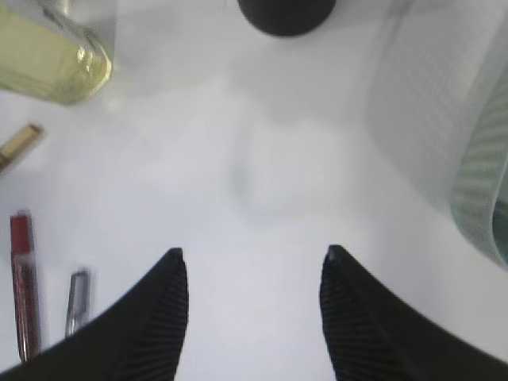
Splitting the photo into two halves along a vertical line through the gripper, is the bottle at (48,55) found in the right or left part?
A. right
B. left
B
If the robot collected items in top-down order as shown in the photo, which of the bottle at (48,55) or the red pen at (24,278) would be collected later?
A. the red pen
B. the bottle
A
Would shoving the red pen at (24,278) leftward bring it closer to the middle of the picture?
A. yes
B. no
B
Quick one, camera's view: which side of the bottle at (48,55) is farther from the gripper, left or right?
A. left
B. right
A
